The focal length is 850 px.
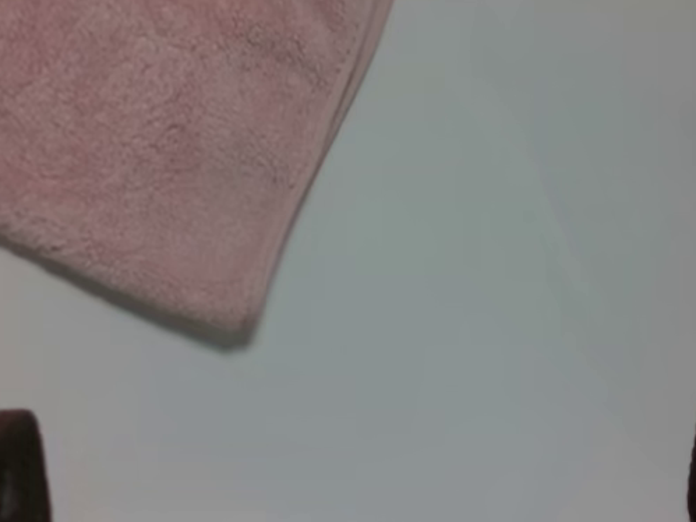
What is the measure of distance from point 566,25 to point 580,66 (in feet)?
0.072

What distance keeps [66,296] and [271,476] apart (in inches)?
4.24

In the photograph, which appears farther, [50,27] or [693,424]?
[693,424]

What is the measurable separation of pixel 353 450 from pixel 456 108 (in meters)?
0.164

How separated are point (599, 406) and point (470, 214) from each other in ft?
0.401

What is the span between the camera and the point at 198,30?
33.2cm

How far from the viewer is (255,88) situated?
0.345 m

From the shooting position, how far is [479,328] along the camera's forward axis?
15.71 inches

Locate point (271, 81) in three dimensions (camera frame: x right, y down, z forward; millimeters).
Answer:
(-32, -74, 349)

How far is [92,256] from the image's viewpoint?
0.308m

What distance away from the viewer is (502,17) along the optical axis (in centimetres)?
41.6

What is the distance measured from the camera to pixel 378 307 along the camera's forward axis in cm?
37.3

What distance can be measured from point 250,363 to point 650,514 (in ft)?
0.784

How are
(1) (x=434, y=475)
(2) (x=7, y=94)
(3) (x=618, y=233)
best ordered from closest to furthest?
(2) (x=7, y=94), (1) (x=434, y=475), (3) (x=618, y=233)

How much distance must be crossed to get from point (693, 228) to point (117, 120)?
1.053 ft

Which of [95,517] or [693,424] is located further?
[693,424]

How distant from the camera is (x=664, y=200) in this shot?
0.464 metres

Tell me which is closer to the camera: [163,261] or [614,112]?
[163,261]

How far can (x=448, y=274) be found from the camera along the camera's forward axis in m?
0.392

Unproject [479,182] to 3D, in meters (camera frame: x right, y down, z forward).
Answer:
(0.063, -0.038, 0.404)

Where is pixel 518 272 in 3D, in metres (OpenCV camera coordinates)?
(0.083, 0.006, 0.412)

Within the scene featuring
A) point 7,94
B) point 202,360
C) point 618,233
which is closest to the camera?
point 7,94

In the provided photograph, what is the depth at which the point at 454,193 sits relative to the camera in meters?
0.396
